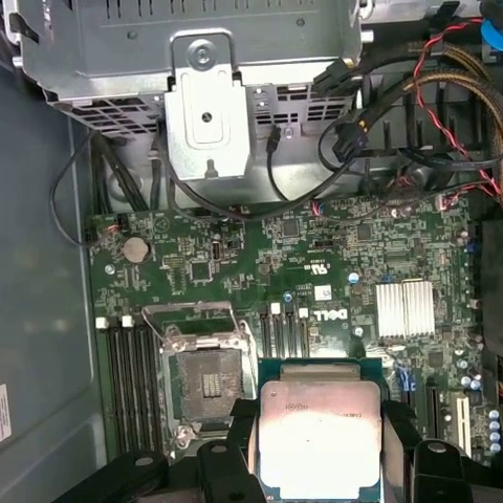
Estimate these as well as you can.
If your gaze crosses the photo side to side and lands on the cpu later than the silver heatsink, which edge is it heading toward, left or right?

Left.

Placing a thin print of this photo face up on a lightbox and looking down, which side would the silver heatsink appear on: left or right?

Right.

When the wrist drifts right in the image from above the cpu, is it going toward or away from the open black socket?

Away from.

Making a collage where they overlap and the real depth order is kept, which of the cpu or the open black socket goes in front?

The cpu.

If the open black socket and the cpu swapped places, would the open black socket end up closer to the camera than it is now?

Yes.

